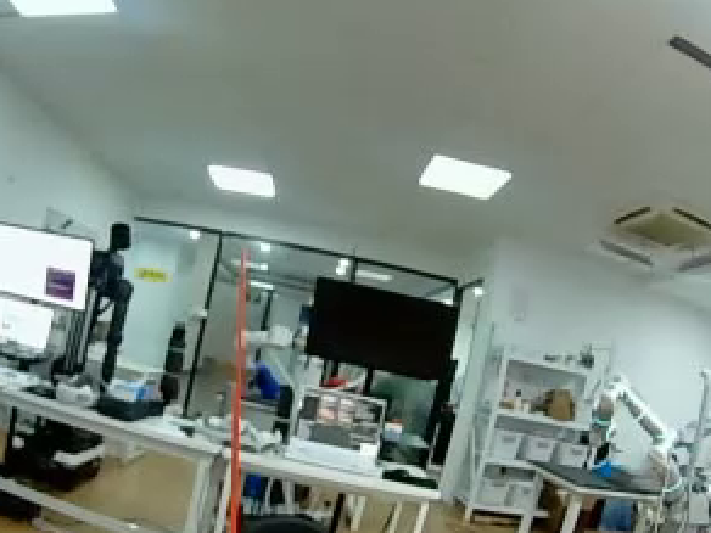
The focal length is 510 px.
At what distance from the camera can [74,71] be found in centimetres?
287.3

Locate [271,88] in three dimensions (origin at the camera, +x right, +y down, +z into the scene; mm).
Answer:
(-469, -1096, 2998)

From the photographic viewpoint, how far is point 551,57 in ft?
7.049

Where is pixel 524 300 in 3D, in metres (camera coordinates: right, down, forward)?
(1.665, 0.287, 4.832)

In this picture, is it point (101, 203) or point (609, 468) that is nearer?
point (609, 468)

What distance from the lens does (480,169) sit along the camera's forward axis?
11.710 ft

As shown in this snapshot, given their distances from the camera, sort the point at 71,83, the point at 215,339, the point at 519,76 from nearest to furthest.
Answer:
the point at 519,76, the point at 71,83, the point at 215,339

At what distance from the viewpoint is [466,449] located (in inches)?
182.45

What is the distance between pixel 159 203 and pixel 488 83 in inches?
151.38

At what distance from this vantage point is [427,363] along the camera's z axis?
219.4 centimetres

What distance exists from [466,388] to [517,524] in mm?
1402

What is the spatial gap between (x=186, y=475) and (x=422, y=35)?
11.160 ft

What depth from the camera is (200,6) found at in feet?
7.169

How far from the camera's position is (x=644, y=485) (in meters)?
2.546

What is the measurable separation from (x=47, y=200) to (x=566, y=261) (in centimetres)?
486.7

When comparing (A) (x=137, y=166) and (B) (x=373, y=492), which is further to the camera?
(A) (x=137, y=166)

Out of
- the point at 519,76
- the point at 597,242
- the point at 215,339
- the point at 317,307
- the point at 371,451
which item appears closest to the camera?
the point at 371,451

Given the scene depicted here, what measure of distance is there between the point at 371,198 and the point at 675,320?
347.9 centimetres

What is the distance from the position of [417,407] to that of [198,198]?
11.339 ft

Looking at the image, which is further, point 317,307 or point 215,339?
point 215,339

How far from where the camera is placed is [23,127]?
322.2cm

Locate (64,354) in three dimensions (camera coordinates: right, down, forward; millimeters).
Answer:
(-1790, 522, 2784)

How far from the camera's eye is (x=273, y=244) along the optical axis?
5225mm
